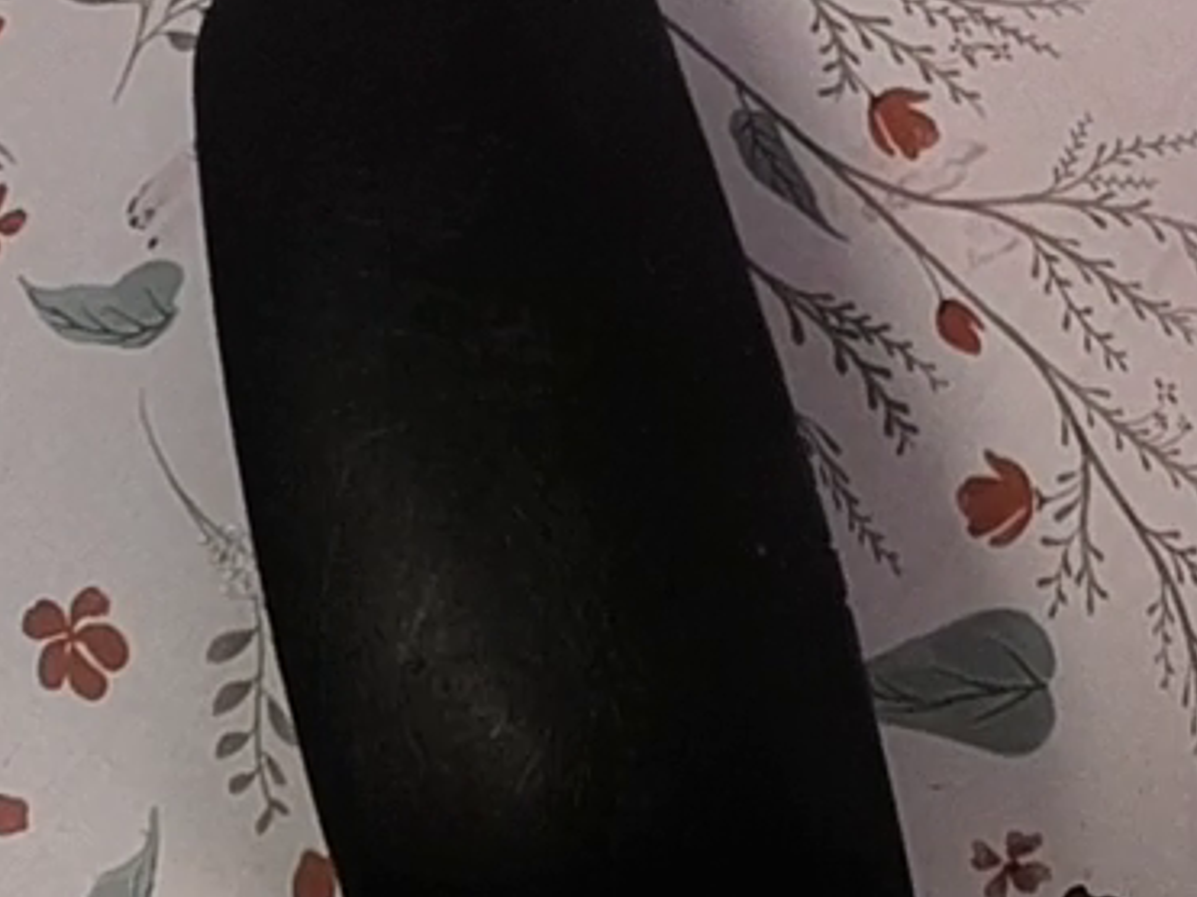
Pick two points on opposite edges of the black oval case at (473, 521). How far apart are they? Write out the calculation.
Actual size ≈ 5.8 cm
Edges: (264, 574), (799, 440)
Size in pixels = √((799 - 264)² + (574 - 440)²) = 552 px
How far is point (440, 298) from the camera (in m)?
0.113
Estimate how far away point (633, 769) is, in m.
0.101
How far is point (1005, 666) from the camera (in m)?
0.136
